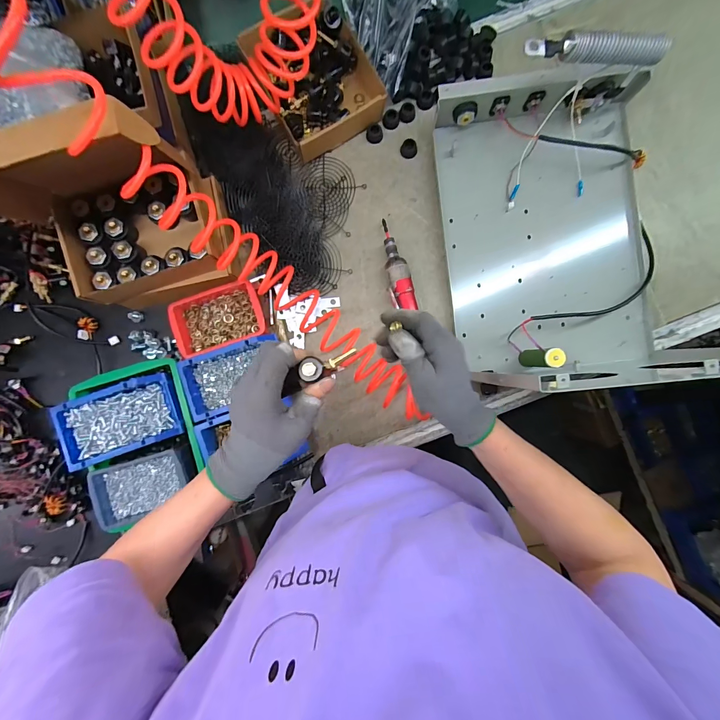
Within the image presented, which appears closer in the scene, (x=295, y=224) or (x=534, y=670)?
(x=534, y=670)

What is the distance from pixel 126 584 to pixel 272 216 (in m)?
0.532

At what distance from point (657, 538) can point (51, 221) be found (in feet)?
5.019

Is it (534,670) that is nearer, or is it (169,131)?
(534,670)

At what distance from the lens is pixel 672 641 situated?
0.214 m

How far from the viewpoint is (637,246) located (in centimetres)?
57.1

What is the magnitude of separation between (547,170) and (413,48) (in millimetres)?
312

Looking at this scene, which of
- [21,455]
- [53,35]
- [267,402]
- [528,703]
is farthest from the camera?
[21,455]

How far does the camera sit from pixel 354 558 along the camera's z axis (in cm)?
24.6

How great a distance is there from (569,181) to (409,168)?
10.85 inches

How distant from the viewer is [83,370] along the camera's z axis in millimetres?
613

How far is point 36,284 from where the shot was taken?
1.900 ft

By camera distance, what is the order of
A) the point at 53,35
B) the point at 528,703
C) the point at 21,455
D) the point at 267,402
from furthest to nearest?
the point at 21,455 → the point at 53,35 → the point at 267,402 → the point at 528,703

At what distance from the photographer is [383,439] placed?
0.600 metres

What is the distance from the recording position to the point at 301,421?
0.294m

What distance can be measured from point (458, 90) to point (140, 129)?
18.14 inches

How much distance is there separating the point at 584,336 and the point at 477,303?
186 mm

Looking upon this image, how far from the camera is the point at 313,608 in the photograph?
0.213 m

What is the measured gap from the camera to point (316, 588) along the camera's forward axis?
22.6 centimetres

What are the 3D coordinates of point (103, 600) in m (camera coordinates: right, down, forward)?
(-0.170, 0.160, 0.224)

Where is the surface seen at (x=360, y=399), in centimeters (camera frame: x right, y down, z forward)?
(0.0, 7.0, 60.3)

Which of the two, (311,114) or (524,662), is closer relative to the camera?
(524,662)

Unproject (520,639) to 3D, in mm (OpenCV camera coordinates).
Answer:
(95, 165, 199)
